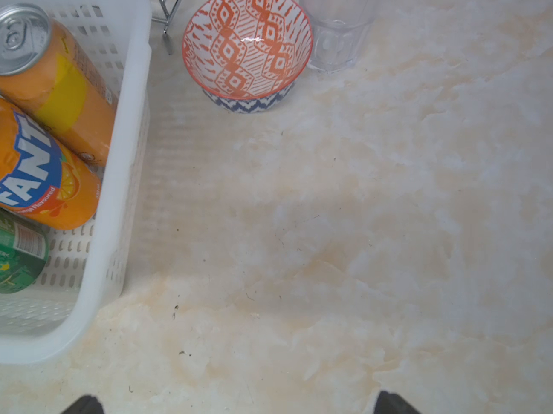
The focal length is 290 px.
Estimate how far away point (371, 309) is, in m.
0.24
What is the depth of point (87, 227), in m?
0.28
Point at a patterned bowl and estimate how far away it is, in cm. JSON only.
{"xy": [247, 38], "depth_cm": 29.5}
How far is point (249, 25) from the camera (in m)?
0.29
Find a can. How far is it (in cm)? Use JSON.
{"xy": [42, 72], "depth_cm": 18.9}
